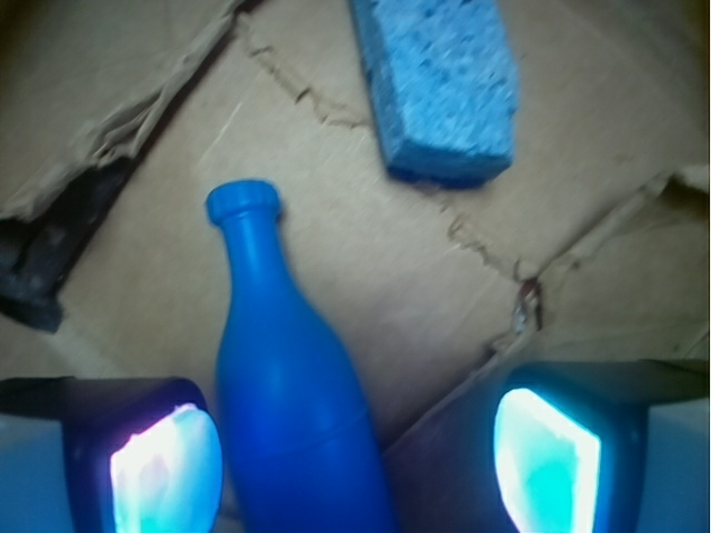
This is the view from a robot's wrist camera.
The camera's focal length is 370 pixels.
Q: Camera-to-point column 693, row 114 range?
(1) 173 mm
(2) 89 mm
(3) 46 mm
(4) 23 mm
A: 2
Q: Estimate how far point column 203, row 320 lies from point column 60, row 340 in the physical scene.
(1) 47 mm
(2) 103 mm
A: 1
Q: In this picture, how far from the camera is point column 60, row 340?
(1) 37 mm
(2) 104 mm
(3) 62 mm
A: 2
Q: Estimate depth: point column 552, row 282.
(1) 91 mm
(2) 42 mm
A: 1
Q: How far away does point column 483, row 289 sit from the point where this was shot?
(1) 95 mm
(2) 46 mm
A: 1
